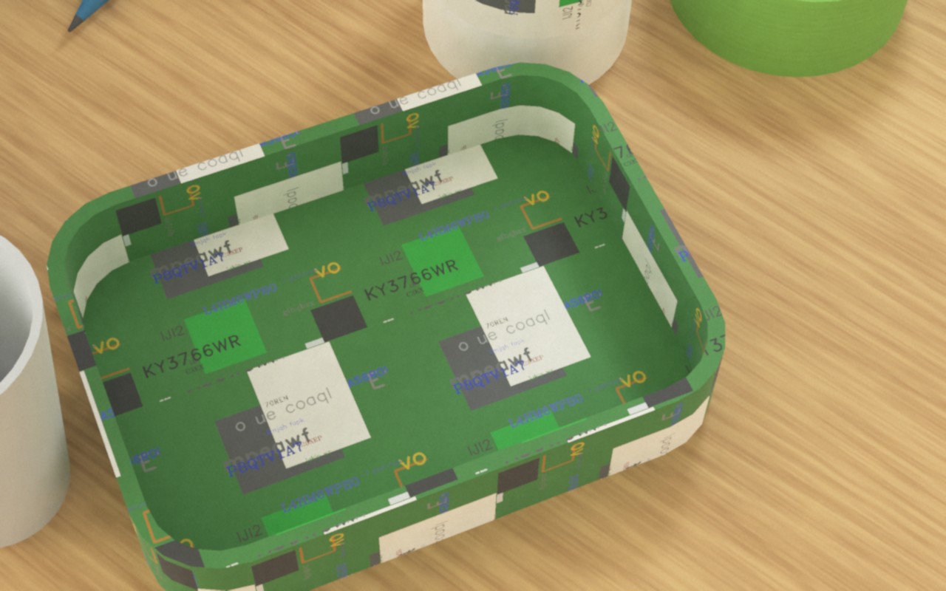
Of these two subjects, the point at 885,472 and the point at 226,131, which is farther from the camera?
the point at 226,131

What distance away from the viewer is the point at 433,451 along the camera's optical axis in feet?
2.131

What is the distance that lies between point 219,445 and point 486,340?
10.8 cm

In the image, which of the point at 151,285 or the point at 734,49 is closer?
the point at 151,285

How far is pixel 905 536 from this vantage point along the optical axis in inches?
25.11

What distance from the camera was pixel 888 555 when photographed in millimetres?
634

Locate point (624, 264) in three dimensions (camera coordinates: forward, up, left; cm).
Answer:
(69.3, 1.2, -5.9)

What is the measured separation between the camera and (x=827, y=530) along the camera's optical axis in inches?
25.14

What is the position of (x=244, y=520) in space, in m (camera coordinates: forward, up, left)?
(0.634, -0.081, 0.082)

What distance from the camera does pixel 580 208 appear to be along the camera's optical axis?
706mm

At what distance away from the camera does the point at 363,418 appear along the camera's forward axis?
25.83 inches

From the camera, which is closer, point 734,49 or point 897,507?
point 897,507

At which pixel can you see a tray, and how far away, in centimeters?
[383,330], 67.6 centimeters

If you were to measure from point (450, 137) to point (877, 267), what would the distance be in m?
0.177

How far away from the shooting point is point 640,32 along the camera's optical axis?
75.8 centimetres

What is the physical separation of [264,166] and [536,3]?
0.122 meters

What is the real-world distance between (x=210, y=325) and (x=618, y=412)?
0.543 ft

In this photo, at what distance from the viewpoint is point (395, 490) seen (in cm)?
59.9
